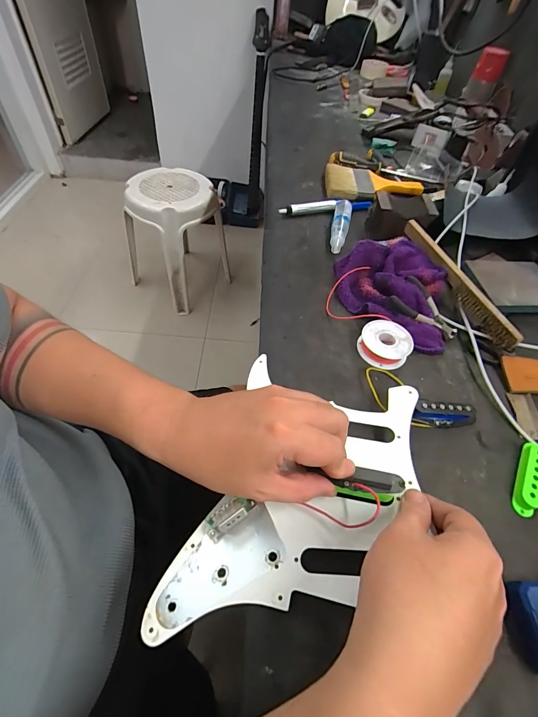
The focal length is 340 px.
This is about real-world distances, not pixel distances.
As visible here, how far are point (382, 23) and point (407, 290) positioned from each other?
6.154ft

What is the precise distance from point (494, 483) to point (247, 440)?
262 millimetres

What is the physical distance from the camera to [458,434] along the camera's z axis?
1.178 ft

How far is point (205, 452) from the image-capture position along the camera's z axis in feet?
0.827

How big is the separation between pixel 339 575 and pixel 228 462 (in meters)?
0.125

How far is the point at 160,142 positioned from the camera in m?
2.213

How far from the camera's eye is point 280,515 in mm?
292

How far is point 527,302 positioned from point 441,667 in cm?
47.1

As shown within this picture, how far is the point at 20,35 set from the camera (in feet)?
5.220

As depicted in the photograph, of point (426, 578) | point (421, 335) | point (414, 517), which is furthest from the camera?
point (421, 335)

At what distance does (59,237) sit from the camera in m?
1.656

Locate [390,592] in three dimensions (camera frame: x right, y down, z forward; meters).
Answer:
(0.069, 0.133, 0.191)

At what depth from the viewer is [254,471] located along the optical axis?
24.4cm

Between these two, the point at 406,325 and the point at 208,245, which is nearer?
the point at 406,325

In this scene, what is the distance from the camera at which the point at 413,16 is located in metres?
1.489

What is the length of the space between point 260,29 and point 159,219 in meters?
1.080

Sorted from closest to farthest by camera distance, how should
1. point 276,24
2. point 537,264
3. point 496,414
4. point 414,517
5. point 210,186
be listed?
point 414,517
point 496,414
point 537,264
point 210,186
point 276,24

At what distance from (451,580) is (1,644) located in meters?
0.293

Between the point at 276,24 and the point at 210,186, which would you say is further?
the point at 276,24

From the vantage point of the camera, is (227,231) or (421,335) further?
(227,231)

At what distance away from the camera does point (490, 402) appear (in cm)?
39.7

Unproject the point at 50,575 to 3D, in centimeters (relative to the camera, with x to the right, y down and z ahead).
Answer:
(-17.0, 16.9, 26.2)

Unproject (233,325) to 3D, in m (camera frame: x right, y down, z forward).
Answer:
(-0.157, -0.147, 1.485)
